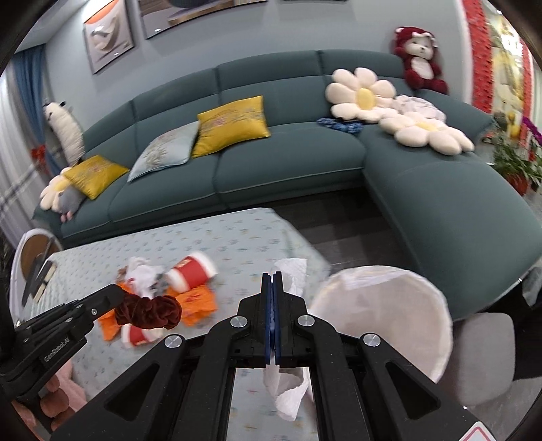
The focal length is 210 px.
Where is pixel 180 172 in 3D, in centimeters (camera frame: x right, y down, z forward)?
(-45.8, -27.8, 95.7)

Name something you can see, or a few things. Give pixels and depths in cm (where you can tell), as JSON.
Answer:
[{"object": "white paper towel", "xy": [295, 271]}, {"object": "white-lined bin", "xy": [382, 305], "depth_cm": 36.3}, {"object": "grey stool", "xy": [487, 349]}]

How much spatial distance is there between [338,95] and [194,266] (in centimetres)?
128.2

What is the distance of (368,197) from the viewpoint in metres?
1.164

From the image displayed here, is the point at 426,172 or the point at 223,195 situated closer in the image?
the point at 426,172

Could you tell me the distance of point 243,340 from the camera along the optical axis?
2.87 inches

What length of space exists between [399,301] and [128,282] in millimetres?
552

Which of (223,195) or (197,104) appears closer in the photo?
(223,195)

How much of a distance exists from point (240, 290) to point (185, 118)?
1.321 m

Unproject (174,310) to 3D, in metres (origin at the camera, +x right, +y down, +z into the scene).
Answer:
(-0.091, 0.076, 0.170)

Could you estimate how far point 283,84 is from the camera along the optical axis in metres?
1.154

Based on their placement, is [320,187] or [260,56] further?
[260,56]

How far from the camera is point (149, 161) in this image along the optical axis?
0.993 m

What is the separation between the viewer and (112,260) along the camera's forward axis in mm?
515

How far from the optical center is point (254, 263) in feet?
1.396

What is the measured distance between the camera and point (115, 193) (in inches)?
40.80

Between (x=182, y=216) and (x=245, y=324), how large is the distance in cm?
102.5

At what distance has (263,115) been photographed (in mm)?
1191
